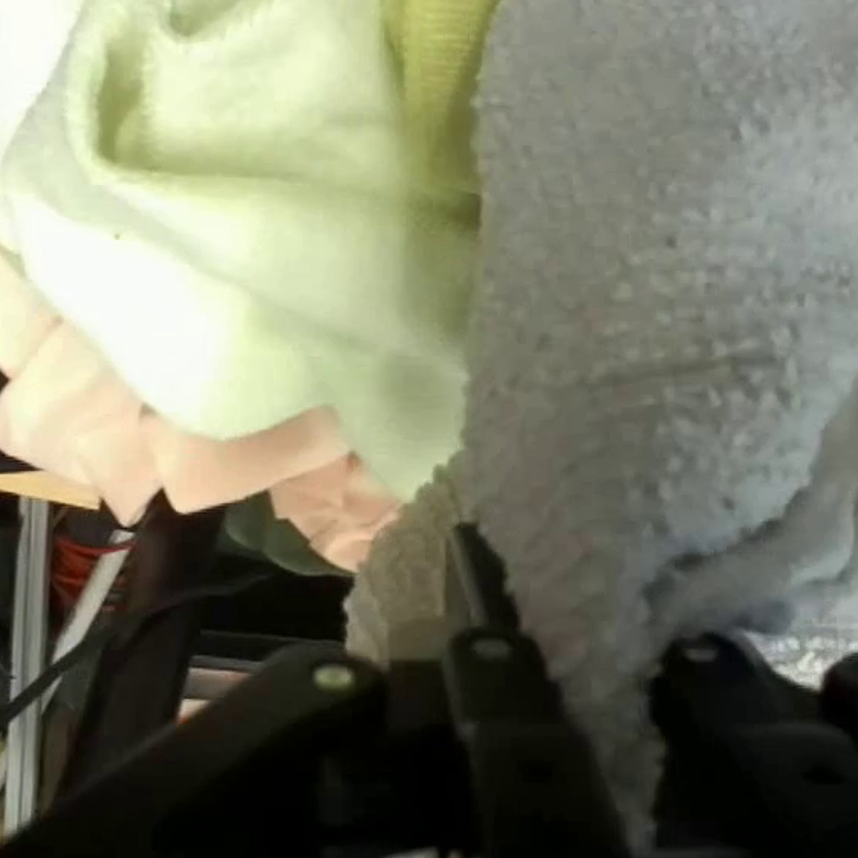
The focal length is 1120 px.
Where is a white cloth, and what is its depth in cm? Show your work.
Location: (237, 245)
Opposite edges: (5, 194), (419, 194)
Size in the image = 419 − 5 = 414 px
True size ≈ 9.7 cm
Depth = focal length × true size / size in the image = 1120 × 9.7 / 414 = 26.2 cm
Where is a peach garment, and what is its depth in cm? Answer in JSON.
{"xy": [68, 421], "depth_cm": 37.1}
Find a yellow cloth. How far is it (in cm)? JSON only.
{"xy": [448, 16], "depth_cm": 23.5}
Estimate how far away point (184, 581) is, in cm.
35.9
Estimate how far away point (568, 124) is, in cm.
16.2
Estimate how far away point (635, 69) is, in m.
0.160
